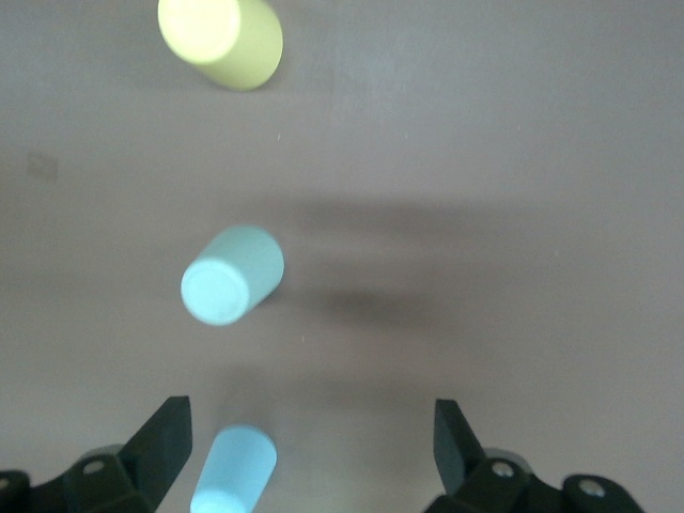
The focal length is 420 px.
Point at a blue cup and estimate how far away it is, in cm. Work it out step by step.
Position in the image: (233, 470)
Opposite edges: (205, 463), (265, 486)
Size in pixels = sqrt((265 - 205)^2 + (486 - 463)^2) = 64 px
Actual size: about 6.7 cm
Depth = focal length * actual size / size in pixels = 420 * 6.7 / 64 = 44.0 cm
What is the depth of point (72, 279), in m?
0.429
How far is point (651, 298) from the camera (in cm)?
38.0
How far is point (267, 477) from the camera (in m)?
0.447
